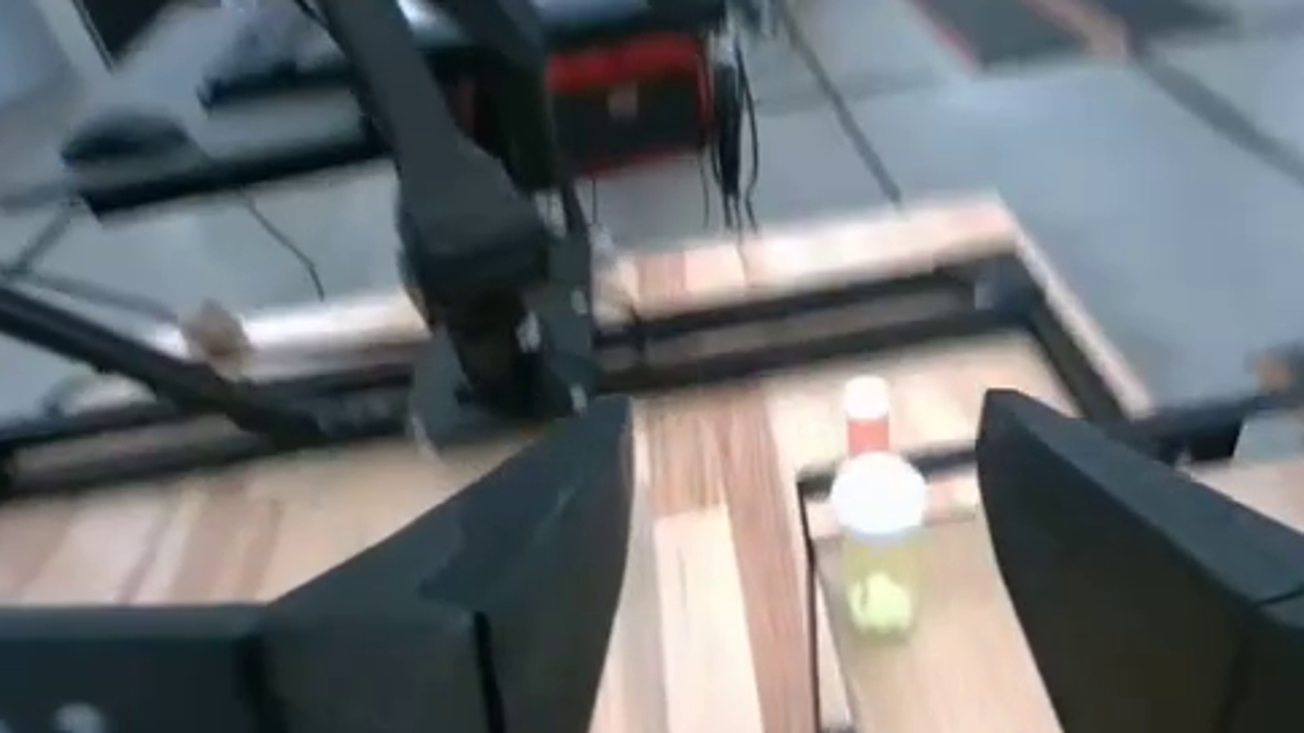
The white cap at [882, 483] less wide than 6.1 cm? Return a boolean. true
